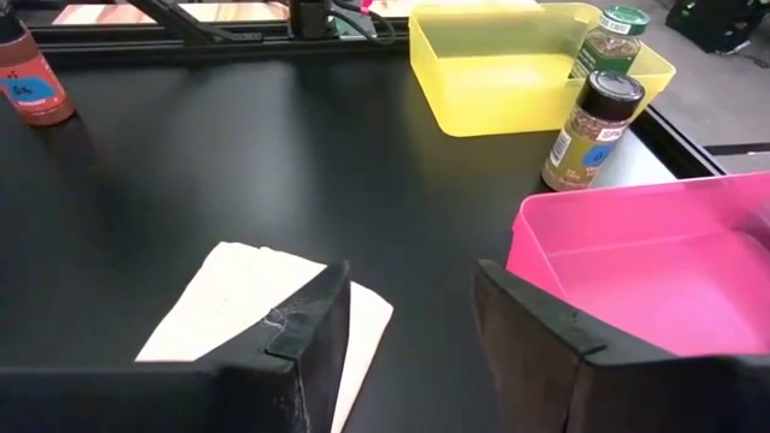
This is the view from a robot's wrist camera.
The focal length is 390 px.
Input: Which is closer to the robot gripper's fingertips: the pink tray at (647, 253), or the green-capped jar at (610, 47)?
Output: the pink tray
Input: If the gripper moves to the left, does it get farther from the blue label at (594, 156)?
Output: yes
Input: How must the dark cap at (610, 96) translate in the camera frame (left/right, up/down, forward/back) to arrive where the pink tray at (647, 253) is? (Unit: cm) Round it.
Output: right 5 centimetres / down 12 centimetres / forward 3 centimetres
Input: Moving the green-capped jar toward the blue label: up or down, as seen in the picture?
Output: down
